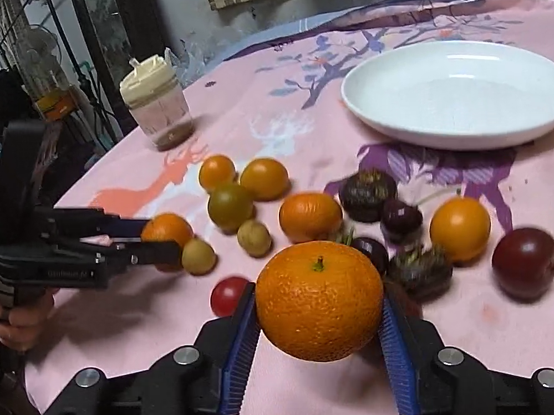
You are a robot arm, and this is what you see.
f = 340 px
**Question:** If the tangerine at pixel (319, 300) were nudged slightly to the left from the camera's view, would the tangerine at pixel (319, 300) and the dark red plum end up closer together or further apart?
**Answer:** further apart

**Question:** If the image were rotated 180 degrees in its own plane, which side of the tangerine at pixel (319, 300) would the dark red plum be on, left or right?
**Answer:** left

**Question:** Under the convention that brightness falls off with distance from the lens in a depth image, which object shows up more dimly, the tangerine at pixel (319, 300) or the dark red plum?
**Answer:** the dark red plum

